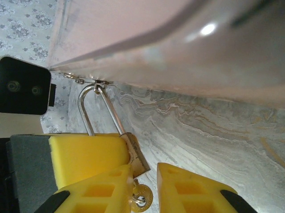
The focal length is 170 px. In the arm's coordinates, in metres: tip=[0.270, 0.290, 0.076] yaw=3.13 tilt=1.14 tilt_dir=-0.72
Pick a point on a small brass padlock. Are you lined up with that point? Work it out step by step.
Small brass padlock: at (134, 155)
Going straight down, the gripper lands at: (214, 163)
Gap right in the image: about -0.006 m
Gap up in the image: about 0.009 m
Image right, in the arm's axes = (cos(yaw), sin(yaw)) = (cos(3.13), sin(3.13)) = (-1.000, 0.012)
Image up, in the arm's axes = (-sin(yaw), cos(yaw)) = (-0.012, -1.000)
Move = gap right * image right + gap up * image up = -0.006 * (-1.000, 0.012) + 0.009 * (-0.012, -1.000) = (0.006, -0.009) m
Goal = tip + move = (0.270, 0.290) + (0.006, -0.009) = (0.276, 0.281) m
Distance to move = sqrt(0.006^2 + (-0.009)^2) = 0.011 m
Lined up (within 0.02 m)? 0.011 < 0.02, so yes
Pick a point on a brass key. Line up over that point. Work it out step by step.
Brass key: at (142, 195)
Going straight down, the gripper lands at: (214, 163)
Gap right in the image: about -0.003 m
Gap up in the image: about -0.012 m
Image right, in the arm's axes = (cos(yaw), sin(yaw)) = (cos(3.13), sin(3.13)) = (-1.000, 0.012)
Image up, in the arm's axes = (-sin(yaw), cos(yaw)) = (-0.012, -1.000)
Move = gap right * image right + gap up * image up = -0.003 * (-1.000, 0.012) + (-0.012) * (-0.012, -1.000) = (0.003, 0.012) m
Goal = tip + move = (0.270, 0.290) + (0.003, 0.012) = (0.273, 0.302) m
Distance to move = sqrt(0.003^2 + 0.012^2) = 0.012 m
Lined up before the move (within 0.02 m)? 0.012 < 0.02, so yes
